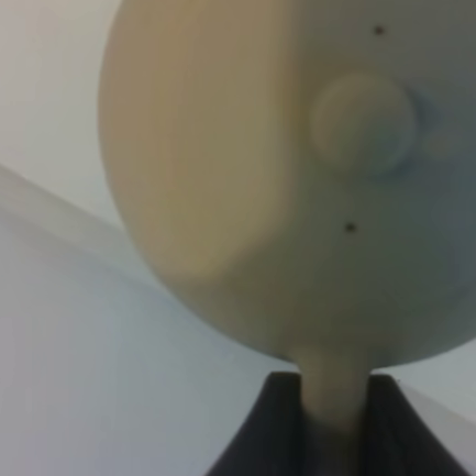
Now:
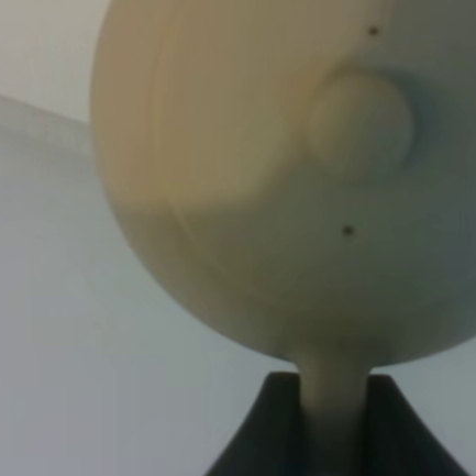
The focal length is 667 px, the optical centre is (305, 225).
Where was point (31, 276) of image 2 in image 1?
out of view
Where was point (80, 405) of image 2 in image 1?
out of view
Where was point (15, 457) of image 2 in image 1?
out of view
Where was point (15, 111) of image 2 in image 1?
out of view
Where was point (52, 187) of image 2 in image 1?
out of view
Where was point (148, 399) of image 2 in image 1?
out of view
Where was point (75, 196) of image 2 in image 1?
out of view
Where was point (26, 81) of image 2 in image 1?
out of view
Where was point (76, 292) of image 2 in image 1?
out of view
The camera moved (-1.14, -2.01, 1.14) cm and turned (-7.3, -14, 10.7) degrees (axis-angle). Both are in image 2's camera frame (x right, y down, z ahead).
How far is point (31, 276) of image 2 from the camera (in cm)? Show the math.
In image 1: out of view, so can't triangulate
Depth: about 44.2 cm
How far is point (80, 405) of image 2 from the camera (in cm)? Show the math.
In image 1: out of view, so can't triangulate
Depth: about 41.8 cm
